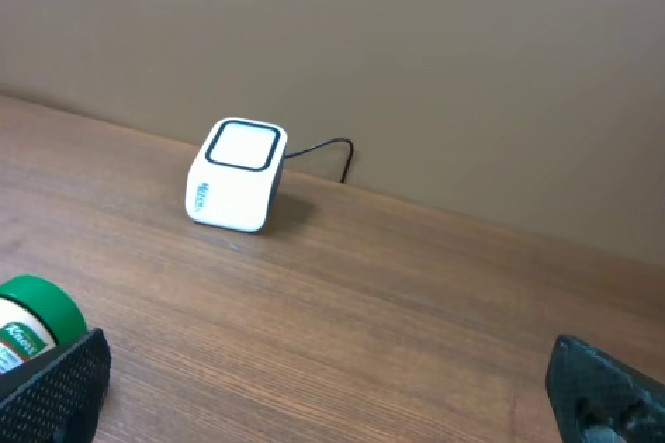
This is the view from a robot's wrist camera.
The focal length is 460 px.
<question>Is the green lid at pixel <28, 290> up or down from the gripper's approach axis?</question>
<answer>Down</answer>
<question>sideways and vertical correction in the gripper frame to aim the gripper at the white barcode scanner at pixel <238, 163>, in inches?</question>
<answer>Left: 4.0 inches, then down: 4.3 inches</answer>
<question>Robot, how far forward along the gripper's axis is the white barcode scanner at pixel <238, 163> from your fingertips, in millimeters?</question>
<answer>390 millimeters</answer>
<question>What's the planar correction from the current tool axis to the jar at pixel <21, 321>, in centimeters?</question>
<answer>Left: 17.5 centimeters, then down: 10.3 centimeters</answer>
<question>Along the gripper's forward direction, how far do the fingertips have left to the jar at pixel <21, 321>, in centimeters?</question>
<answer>12.8 centimeters</answer>
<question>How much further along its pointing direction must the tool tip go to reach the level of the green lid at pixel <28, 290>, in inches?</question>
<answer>5.9 inches</answer>
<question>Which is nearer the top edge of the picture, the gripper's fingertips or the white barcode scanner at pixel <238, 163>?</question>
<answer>The white barcode scanner at pixel <238, 163></answer>
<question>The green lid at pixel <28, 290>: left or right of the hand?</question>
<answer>Left</answer>
